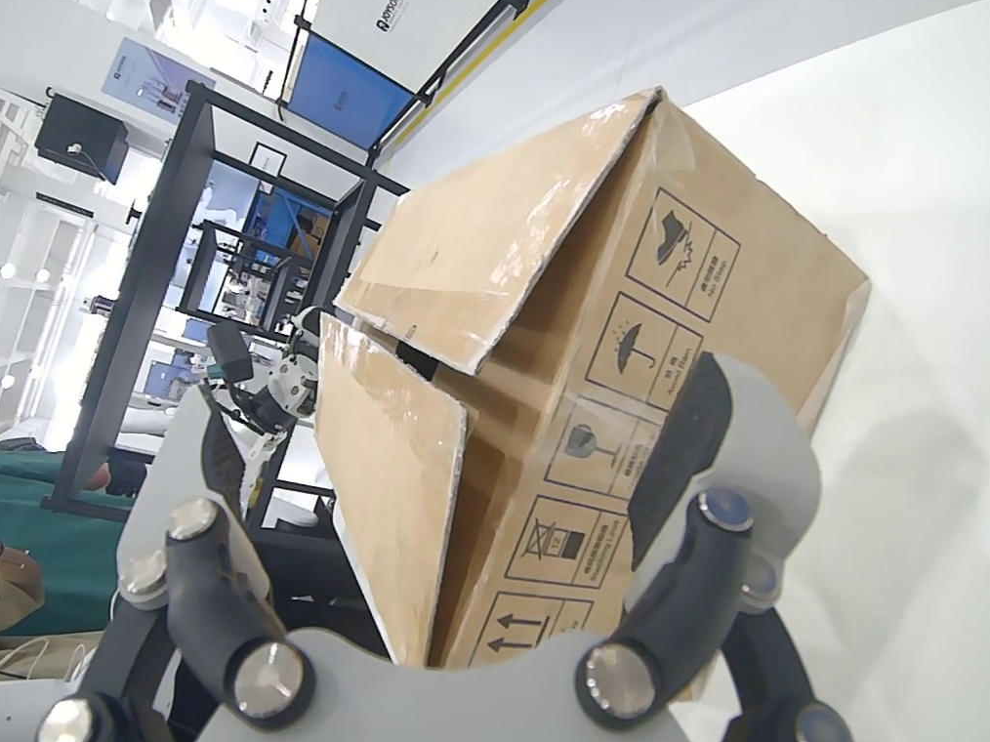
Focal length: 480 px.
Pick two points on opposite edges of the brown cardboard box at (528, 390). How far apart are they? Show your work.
Physical span ≈ 26.0 cm
Edges: (354, 566), (748, 170)
Span in the image = sqrt((748 - 354)^2 + (566 - 170)^2) = 559 px
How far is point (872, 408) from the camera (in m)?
0.219
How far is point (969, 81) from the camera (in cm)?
21.2
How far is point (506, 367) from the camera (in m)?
0.192
